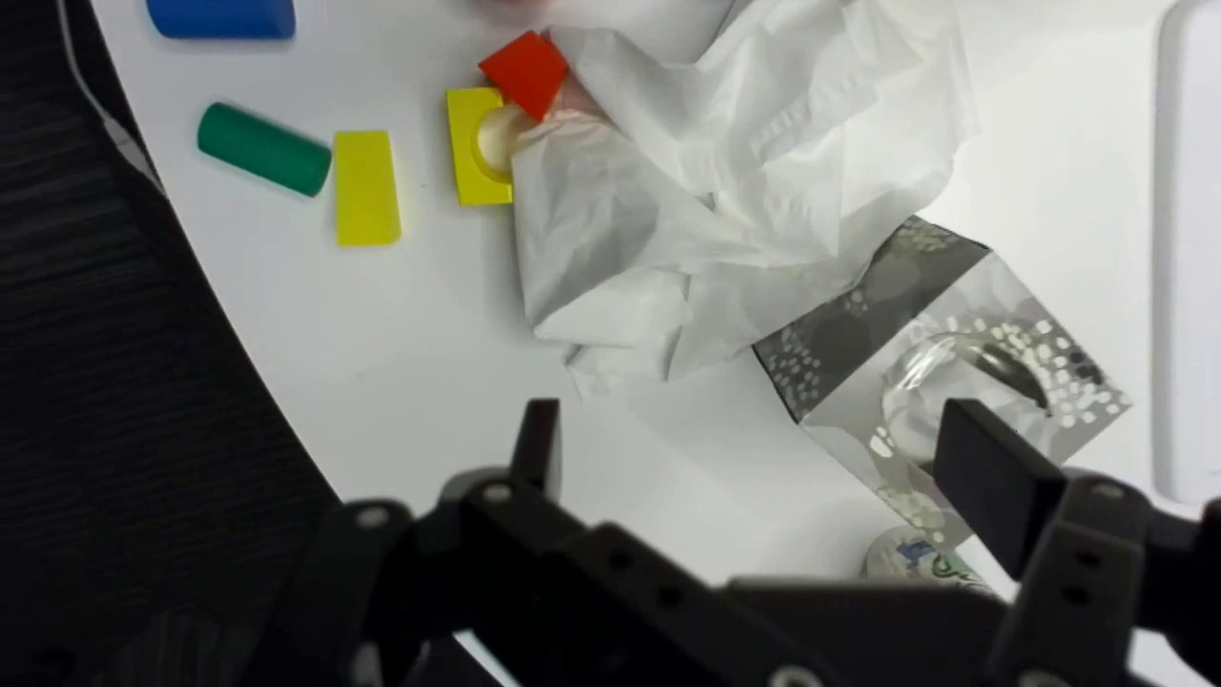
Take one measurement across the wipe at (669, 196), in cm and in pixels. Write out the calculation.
True size: about 24.5 cm
Edges: (516, 218), (952, 158)
Size in the image = sqrt((952 - 516)^2 + (218 - 158)^2) = 440 px
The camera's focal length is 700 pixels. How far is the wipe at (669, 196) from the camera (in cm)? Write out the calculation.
Distance = focal length * true size / size in the image = 700 * 24.5 / 440 = 39.0 cm
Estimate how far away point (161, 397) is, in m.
1.280
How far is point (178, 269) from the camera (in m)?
1.197
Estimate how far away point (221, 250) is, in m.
0.410
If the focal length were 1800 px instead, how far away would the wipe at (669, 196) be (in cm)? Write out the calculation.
Distance = focal length * true size / size in the image = 1800 * 24.5 / 440 = 100.2 cm
